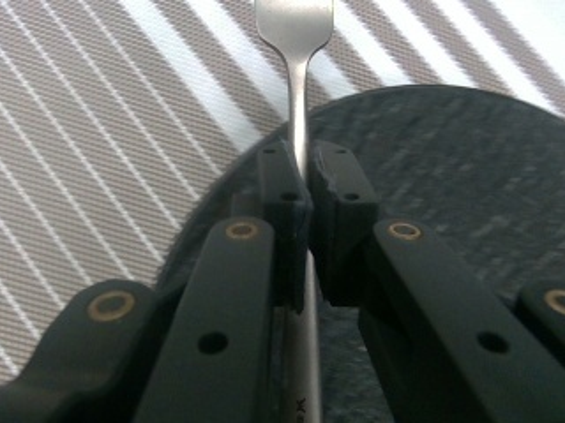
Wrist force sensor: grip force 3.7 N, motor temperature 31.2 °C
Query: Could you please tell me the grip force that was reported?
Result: The reported grip force is 3.7 N.
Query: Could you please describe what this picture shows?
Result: A black robotic gripper holds a slim metal utensil over a dark round surface resting on a striped grey-brown and white cloth.
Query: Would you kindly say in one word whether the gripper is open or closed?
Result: Closed
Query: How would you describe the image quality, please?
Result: Well lit but slightly soft
Query: camera to the dark round plate seen at (474,177) distance pls
Result: 14.4cm
